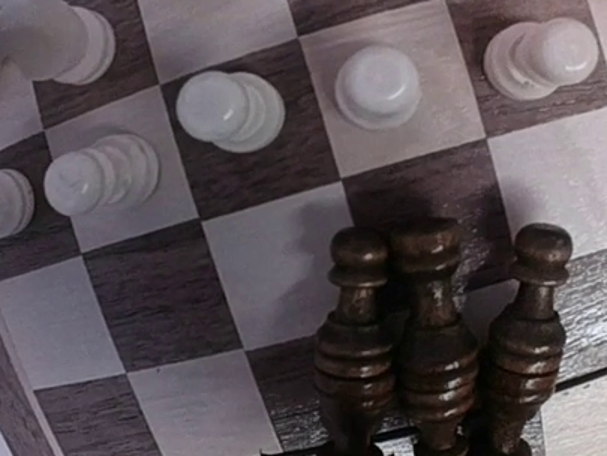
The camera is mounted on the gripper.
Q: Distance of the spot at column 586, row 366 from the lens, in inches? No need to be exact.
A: Somewhere near 4 in.
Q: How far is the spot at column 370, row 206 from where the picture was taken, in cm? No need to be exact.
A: Roughly 11 cm.
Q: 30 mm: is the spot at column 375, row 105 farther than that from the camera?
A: yep
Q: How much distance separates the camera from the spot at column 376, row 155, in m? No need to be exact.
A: It's roughly 0.10 m from the lens.
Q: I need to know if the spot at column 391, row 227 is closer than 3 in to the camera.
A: nope
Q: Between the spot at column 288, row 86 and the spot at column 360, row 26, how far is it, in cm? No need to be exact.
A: 2 cm
